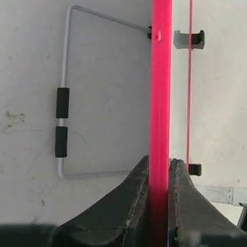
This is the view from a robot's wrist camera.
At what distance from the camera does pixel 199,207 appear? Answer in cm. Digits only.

8.7

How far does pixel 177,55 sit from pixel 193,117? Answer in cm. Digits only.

7.9

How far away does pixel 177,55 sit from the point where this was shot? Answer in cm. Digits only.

39.6

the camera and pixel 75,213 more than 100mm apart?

Yes

